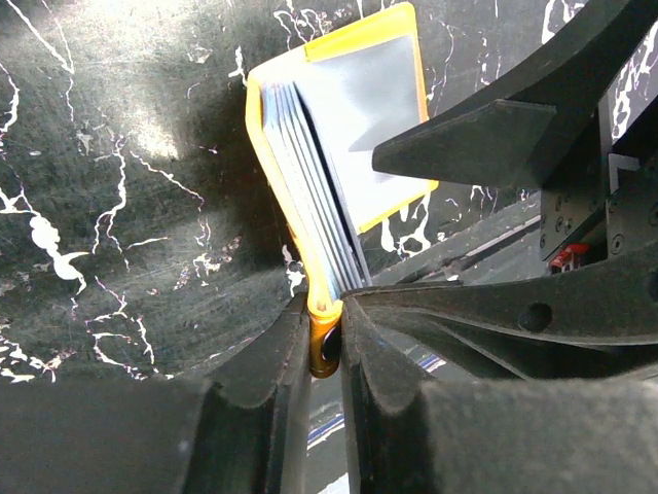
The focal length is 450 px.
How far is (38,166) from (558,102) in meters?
0.188

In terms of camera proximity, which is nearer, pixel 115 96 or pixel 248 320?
pixel 115 96

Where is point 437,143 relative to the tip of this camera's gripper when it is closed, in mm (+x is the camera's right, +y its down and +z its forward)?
(46, -62, 35)

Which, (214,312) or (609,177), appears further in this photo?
(214,312)

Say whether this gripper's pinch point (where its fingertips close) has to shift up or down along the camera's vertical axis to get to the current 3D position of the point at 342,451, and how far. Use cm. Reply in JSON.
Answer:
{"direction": "down", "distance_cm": 12.7}

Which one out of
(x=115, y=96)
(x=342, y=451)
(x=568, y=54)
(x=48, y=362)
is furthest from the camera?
(x=342, y=451)

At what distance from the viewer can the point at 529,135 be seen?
6.78 inches

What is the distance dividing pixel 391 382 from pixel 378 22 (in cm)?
16.7

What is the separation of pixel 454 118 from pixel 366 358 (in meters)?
0.118

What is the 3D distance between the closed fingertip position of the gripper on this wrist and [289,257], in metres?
0.089

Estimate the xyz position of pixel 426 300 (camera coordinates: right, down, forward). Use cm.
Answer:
(3.2, 1.7, 14.5)

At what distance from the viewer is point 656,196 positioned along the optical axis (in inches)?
4.66

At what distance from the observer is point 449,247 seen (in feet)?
1.010

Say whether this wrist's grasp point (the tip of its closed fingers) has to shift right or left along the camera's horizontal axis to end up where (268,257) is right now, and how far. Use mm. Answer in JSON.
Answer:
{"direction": "left", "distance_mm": 29}

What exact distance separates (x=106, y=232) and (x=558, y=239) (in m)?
0.181

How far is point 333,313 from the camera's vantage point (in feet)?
0.411

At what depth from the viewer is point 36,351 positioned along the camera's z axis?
0.596ft

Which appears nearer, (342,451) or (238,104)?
(238,104)

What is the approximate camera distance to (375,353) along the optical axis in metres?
0.094

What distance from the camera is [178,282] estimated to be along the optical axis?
0.673 ft

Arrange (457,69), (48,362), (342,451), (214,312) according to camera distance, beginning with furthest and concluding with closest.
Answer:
1. (342,451)
2. (457,69)
3. (214,312)
4. (48,362)

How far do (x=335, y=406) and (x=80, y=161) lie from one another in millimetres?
218

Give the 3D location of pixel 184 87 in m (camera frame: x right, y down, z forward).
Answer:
(-0.058, -0.063, 0.178)

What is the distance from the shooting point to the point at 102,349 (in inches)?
7.74

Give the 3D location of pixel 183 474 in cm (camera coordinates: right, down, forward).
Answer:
(-1.1, 1.7, 3.2)

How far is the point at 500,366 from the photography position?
0.149 meters

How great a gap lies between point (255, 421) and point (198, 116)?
164 millimetres
